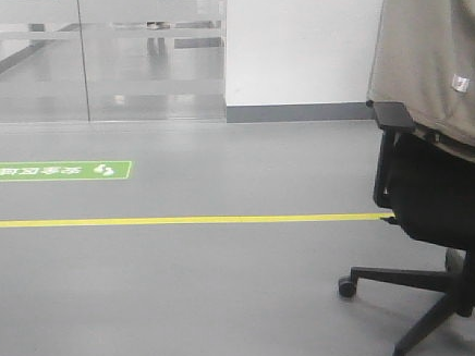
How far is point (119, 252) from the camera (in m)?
1.980
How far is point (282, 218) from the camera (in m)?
2.213
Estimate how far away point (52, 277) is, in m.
1.839
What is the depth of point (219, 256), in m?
1.985
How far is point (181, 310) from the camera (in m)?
1.658
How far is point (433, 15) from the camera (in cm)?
139.9
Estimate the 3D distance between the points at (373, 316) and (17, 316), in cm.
107.9
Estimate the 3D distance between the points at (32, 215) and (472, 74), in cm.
169.1
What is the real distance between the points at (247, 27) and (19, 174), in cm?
164.2
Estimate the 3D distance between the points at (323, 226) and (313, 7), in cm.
180.3
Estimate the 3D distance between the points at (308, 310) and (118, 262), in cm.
67.5
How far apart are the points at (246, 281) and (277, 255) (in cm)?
19.5
